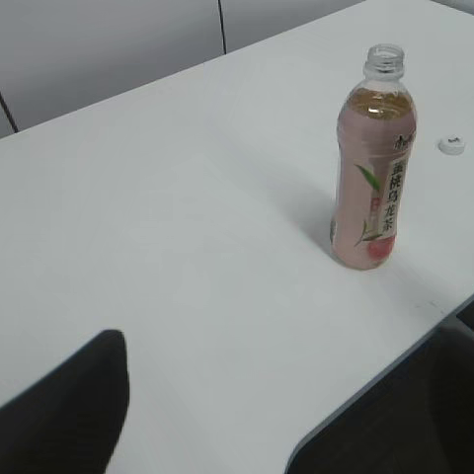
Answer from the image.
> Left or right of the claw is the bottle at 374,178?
right
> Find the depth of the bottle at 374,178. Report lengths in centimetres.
39
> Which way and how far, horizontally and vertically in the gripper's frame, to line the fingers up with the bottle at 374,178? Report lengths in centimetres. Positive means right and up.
(8, -3)
